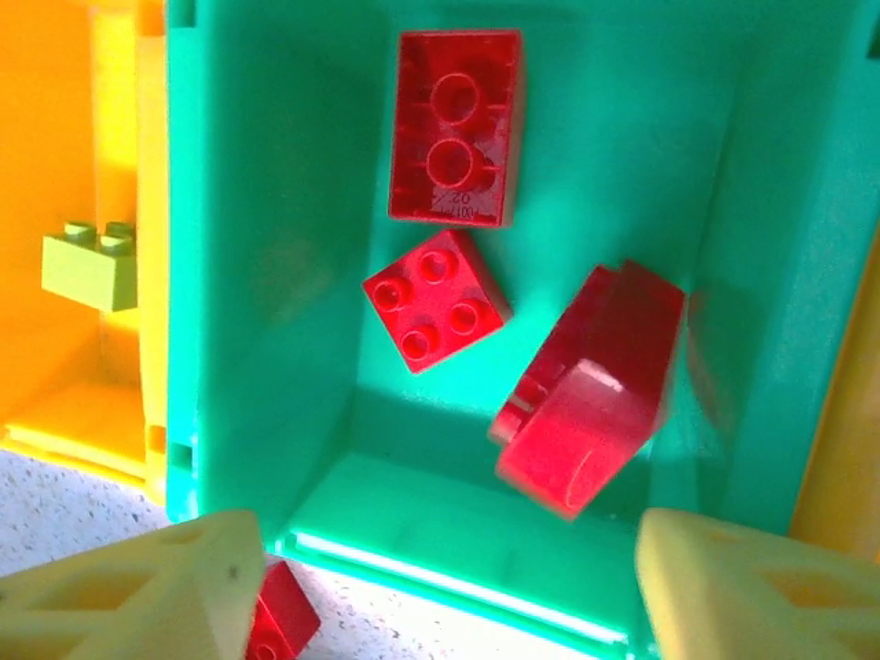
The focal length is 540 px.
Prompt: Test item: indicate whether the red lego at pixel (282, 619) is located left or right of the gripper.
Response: The answer is left.

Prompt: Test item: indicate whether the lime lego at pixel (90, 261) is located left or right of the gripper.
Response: The answer is left.

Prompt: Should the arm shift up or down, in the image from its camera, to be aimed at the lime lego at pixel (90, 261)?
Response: The gripper should go up.

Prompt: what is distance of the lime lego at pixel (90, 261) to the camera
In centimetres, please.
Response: Maybe 17.7 cm.

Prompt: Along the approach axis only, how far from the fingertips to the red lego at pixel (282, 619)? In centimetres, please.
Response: 6.9 cm from the fingertips.

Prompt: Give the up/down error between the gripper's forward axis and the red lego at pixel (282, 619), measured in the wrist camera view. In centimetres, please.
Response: Nudge it 11.9 cm down.

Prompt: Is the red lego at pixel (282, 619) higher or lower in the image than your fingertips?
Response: The red lego at pixel (282, 619) is lower in the image.

